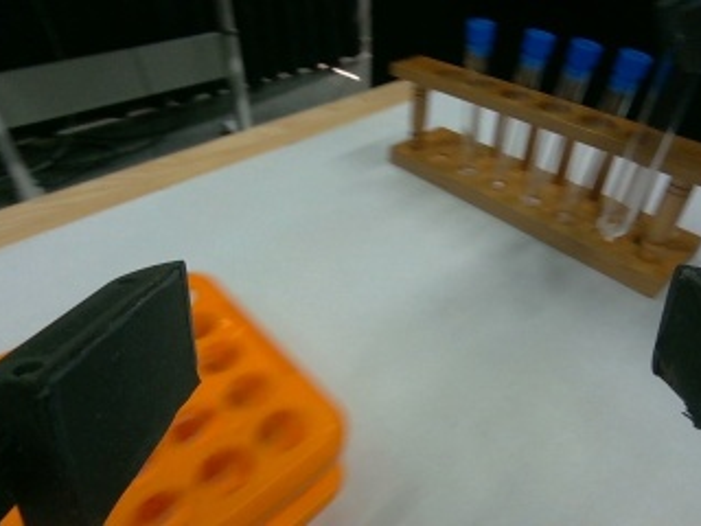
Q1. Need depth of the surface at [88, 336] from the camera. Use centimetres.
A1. 6.6 cm

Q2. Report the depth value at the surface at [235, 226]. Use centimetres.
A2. 35.4 cm

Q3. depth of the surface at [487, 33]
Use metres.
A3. 0.310 m

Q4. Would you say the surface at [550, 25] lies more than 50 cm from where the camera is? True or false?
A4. True

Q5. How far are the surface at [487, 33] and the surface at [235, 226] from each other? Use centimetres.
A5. 22.0 cm

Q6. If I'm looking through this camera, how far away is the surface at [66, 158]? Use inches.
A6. 70.3 in

